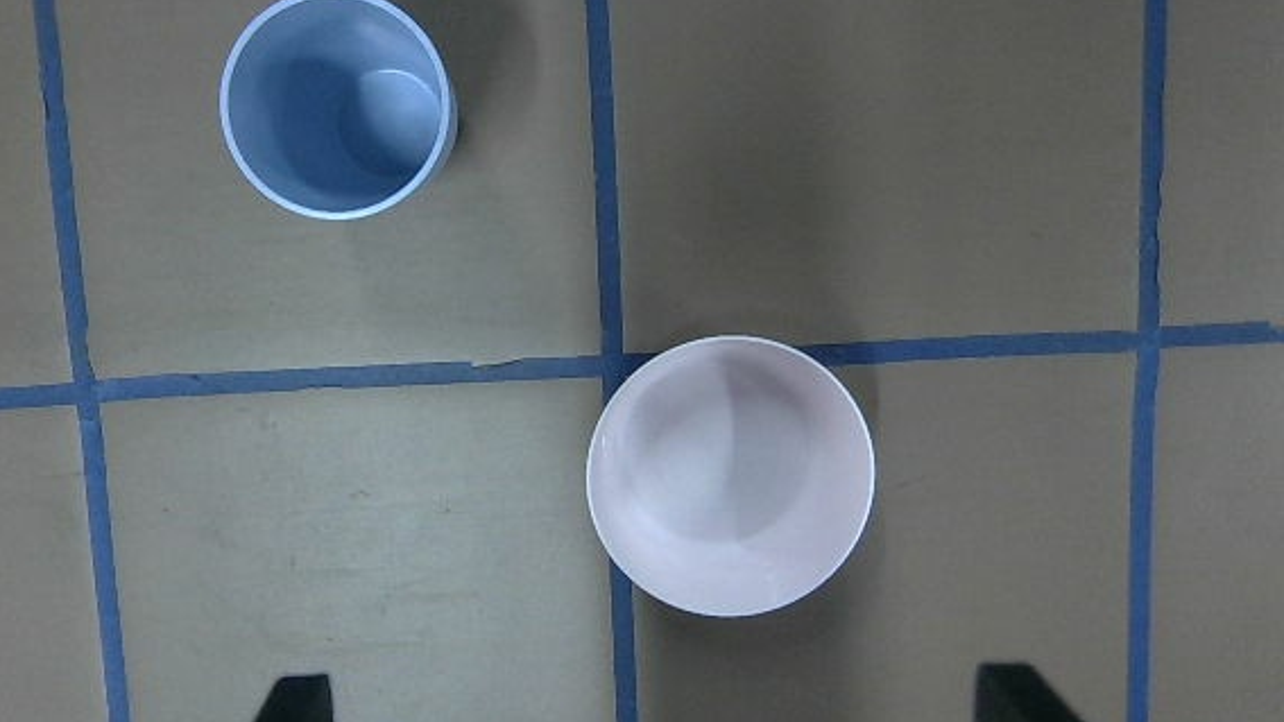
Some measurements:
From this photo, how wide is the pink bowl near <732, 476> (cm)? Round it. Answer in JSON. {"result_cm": 12}
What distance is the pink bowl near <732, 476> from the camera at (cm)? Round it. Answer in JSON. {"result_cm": 48}
